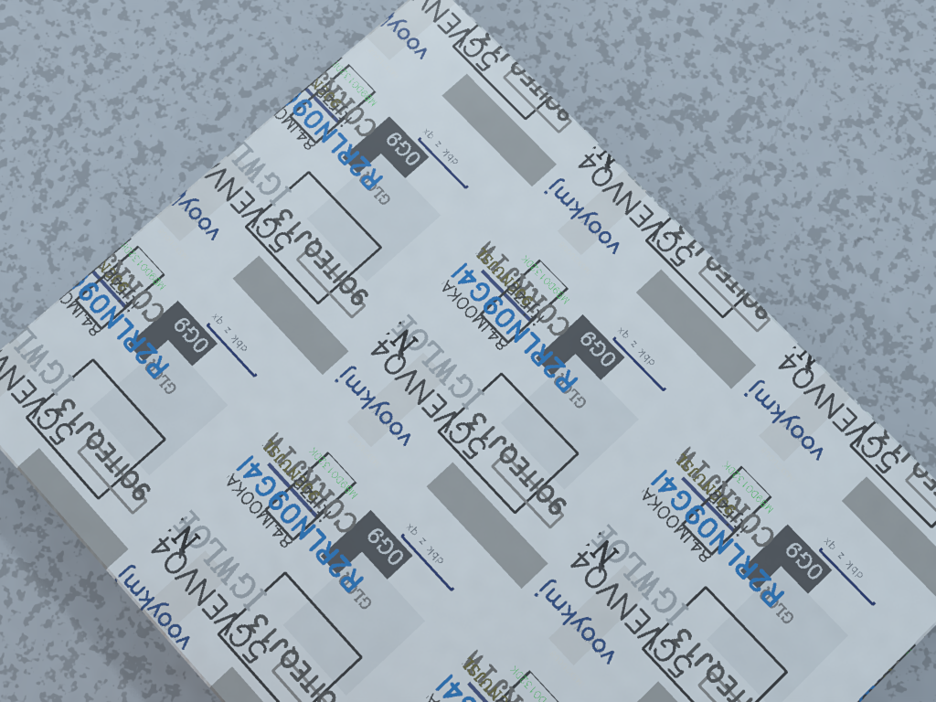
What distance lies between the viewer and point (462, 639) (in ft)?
1.217

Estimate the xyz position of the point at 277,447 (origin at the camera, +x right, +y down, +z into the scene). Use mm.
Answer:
(-49, 25, 381)

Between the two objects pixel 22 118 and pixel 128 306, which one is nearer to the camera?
pixel 128 306

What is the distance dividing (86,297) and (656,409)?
0.152m

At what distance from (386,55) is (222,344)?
0.297 feet

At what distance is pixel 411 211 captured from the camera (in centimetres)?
39.4

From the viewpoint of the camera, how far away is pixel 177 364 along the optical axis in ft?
1.263

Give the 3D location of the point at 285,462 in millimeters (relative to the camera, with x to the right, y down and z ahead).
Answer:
(-47, 28, 380)

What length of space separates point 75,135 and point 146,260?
62 mm

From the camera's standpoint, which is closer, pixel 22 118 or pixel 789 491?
pixel 789 491

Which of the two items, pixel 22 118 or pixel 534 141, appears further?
pixel 22 118

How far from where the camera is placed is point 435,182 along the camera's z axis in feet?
1.299

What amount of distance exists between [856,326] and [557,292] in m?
0.091

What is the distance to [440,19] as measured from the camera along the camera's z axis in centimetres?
40.6

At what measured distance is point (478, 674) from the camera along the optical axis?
0.369 meters

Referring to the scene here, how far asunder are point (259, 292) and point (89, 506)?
0.070m

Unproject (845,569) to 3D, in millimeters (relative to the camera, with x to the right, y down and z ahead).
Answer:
(96, 55, 375)

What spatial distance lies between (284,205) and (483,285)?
0.057 metres

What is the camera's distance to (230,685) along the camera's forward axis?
0.368m

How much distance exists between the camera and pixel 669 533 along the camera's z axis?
377 mm

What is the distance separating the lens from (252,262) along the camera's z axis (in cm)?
39.1
